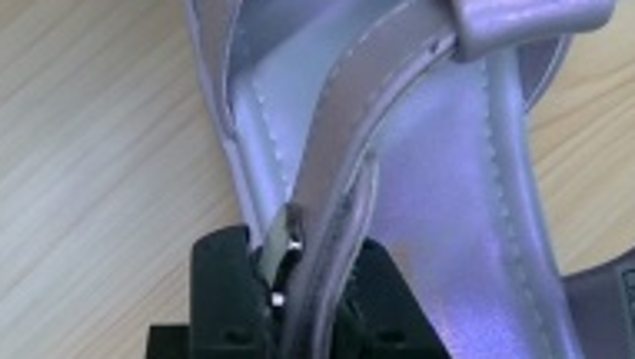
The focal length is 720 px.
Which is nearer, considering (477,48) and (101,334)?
(477,48)

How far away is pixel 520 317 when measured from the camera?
140 millimetres

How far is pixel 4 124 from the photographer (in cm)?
18.4

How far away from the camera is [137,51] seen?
19.4cm

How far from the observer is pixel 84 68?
19.1 centimetres

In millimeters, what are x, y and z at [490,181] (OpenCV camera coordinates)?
(31, 1, 139)

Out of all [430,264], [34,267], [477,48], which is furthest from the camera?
[34,267]

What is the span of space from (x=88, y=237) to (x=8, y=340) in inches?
1.34

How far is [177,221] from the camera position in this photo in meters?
0.19

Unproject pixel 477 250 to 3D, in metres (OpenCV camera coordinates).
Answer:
(0.029, 0.014, 0.139)

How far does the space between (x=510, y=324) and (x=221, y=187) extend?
85 mm

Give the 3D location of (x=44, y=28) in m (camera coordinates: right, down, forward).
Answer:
(-0.074, -0.041, 0.190)

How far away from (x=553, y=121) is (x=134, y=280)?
0.12 meters

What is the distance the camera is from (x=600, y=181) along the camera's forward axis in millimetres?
211

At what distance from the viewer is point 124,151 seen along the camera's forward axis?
0.19 metres

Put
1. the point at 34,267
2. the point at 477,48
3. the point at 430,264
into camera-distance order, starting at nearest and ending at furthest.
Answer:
the point at 477,48 → the point at 430,264 → the point at 34,267

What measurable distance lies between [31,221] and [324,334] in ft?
0.39

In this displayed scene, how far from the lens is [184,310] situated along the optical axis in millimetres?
185

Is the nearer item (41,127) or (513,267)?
(513,267)

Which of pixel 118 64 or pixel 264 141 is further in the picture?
pixel 118 64

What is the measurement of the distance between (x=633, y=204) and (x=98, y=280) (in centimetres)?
14.6

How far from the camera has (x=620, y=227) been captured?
0.688 ft

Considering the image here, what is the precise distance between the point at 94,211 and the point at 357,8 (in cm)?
8.6
